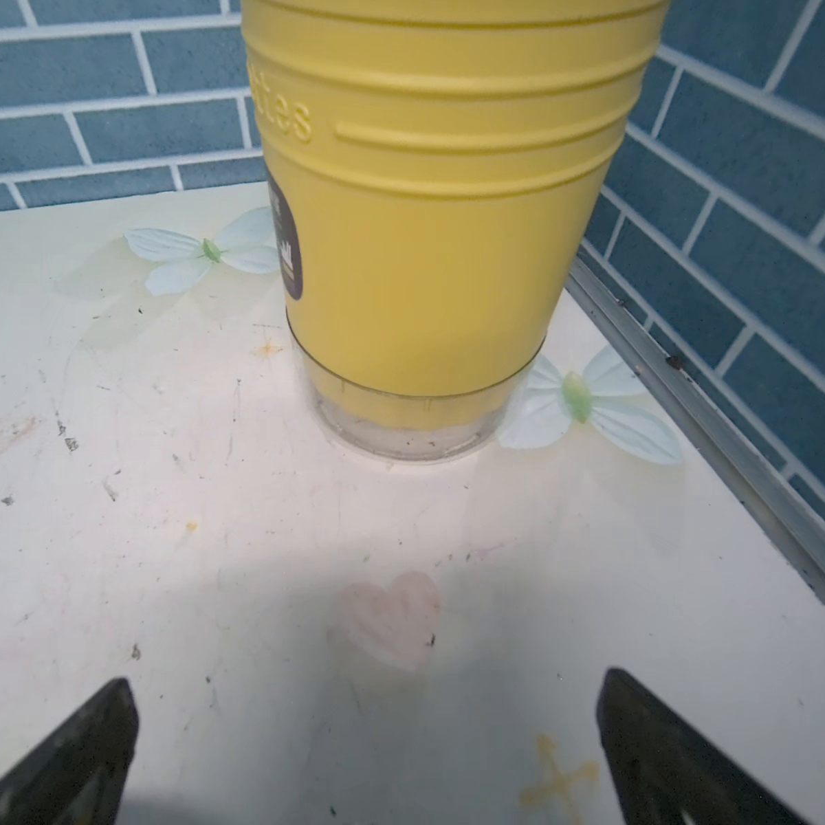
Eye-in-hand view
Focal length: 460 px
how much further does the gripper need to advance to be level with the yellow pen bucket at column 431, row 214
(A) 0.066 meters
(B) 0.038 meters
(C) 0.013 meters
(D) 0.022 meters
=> A
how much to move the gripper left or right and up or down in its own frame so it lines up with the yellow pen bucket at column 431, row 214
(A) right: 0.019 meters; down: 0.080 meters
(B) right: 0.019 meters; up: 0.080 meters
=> B
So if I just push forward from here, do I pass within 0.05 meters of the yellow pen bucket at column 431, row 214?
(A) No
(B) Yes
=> A
